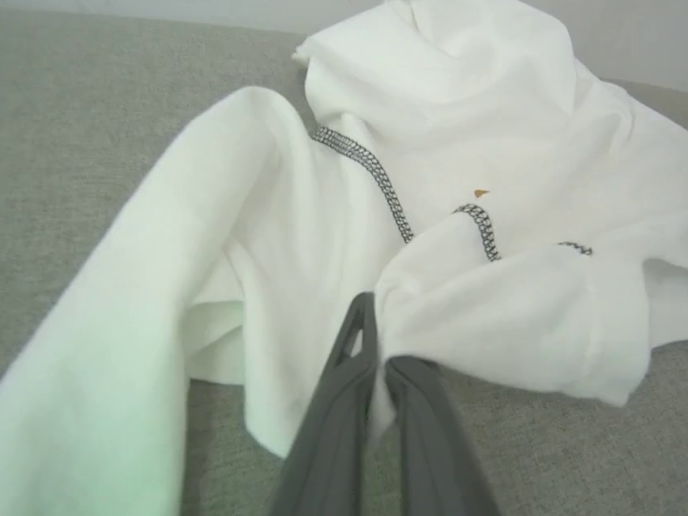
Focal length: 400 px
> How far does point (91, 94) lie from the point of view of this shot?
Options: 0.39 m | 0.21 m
0.21 m
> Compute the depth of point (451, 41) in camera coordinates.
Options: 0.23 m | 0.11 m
0.23 m
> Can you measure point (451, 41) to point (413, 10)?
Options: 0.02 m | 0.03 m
0.03 m
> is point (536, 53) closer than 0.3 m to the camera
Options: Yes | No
Yes
